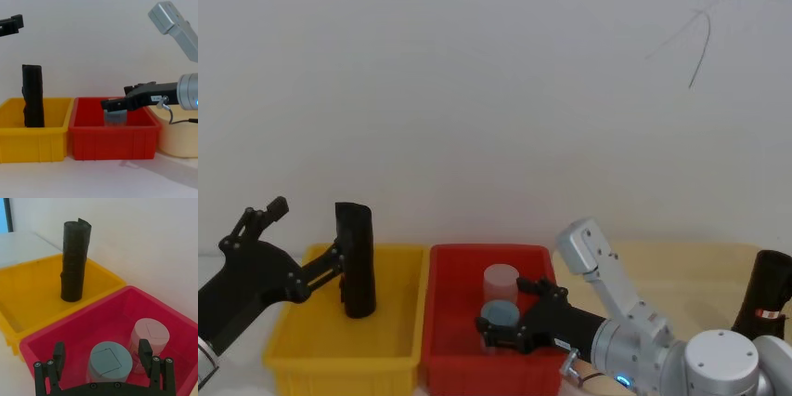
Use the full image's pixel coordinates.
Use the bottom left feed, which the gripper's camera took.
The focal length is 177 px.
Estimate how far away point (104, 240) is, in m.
0.412
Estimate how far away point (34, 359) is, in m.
0.196
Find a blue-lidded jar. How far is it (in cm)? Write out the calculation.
Position in the image: (109, 362)
Edge pixels: (89, 361), (132, 361)
Size in the image = 132 - 89 = 43 px
Physical size: about 4.4 cm
Distance = focal length * physical size / size in the image = 177 * 4.4 / 43 = 18.1 cm
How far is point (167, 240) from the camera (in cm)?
30.1
